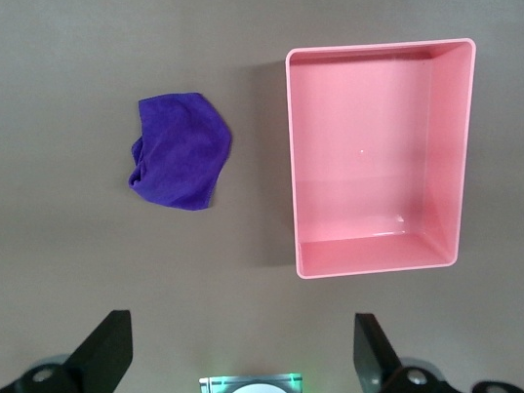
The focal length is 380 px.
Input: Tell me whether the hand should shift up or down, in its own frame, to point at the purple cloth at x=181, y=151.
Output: Move the gripper up.
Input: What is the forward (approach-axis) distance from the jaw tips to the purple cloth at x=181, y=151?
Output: 16.4 in or so.
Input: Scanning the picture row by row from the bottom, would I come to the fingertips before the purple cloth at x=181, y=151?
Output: Yes.
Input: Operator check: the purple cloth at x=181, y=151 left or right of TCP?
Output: Hmm, left.
